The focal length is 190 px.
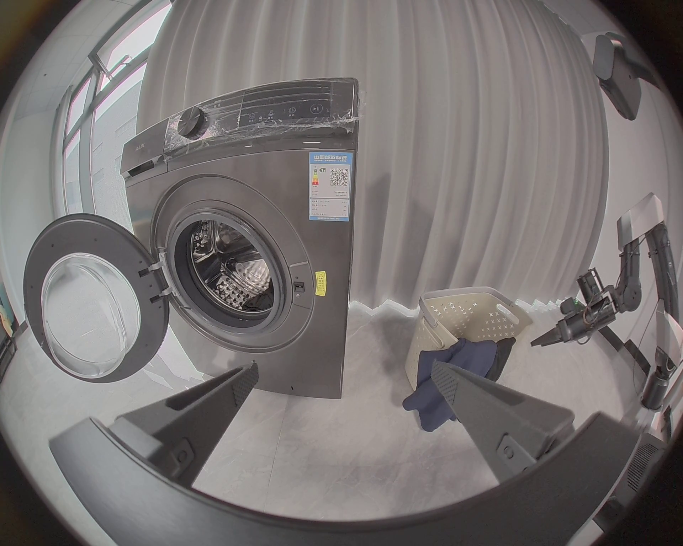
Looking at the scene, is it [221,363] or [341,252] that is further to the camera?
[221,363]

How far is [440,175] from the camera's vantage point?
0.70 metres

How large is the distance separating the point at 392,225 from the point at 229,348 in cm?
82.9

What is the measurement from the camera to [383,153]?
27.66 inches

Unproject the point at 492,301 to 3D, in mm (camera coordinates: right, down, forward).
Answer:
(606, 118, 603)

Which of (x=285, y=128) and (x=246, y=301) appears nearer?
(x=285, y=128)

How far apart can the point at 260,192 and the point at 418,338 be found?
606 millimetres

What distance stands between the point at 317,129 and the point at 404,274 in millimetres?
895

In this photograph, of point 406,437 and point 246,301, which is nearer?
point 406,437

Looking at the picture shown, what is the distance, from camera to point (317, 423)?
49.5 cm

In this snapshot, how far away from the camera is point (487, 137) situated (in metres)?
0.60

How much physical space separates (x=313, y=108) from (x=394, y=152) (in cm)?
58.4

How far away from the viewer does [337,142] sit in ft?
0.80

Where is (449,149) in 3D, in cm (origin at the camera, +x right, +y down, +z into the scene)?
(48.0, -54.5, 64.7)

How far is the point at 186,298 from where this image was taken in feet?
1.35

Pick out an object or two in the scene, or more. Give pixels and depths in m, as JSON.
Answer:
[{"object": "steel drum", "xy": [228, 266], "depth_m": 0.708}]

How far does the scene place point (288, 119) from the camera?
0.22 metres

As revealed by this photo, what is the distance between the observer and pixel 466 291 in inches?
23.99
